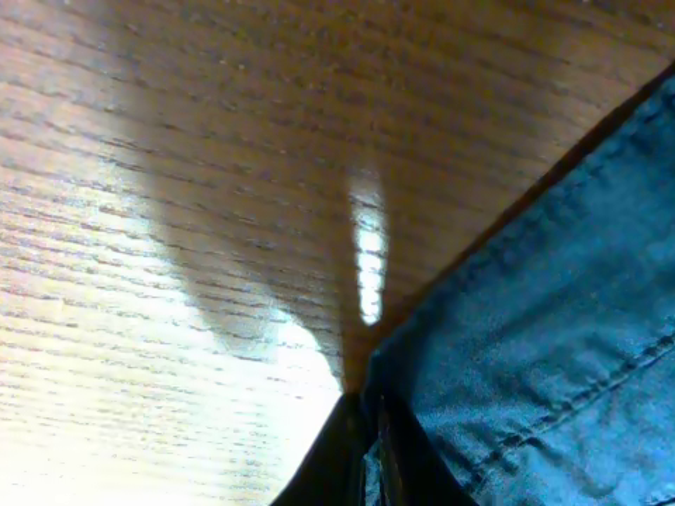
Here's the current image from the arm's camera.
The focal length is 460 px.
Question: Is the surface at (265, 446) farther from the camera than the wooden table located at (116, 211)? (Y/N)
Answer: Y

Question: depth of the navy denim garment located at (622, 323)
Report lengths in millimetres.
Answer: About 82 mm from the camera.

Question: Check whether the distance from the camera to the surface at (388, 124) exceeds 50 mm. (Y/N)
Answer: Y

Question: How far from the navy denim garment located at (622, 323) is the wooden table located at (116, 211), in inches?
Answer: My estimate is 3.6 in.

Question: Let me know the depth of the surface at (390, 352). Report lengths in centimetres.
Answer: 8.9 cm.

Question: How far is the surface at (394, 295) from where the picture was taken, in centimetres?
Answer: The camera is 8.3 cm from the surface at (394, 295).

